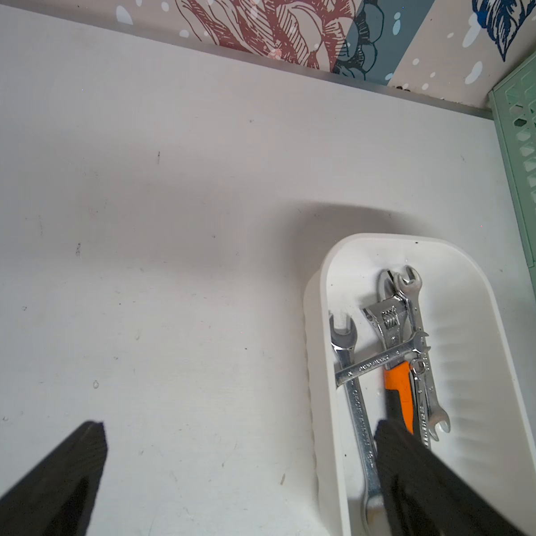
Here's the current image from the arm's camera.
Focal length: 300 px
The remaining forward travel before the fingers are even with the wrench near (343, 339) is 16.8 cm.
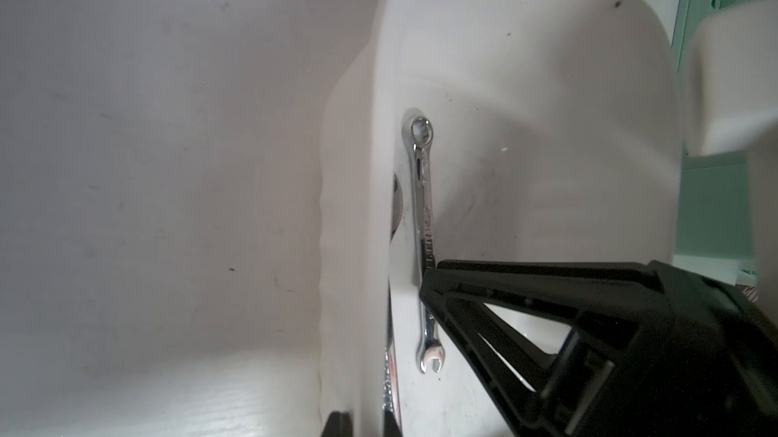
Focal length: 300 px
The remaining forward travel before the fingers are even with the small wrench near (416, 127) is 8.1 cm.
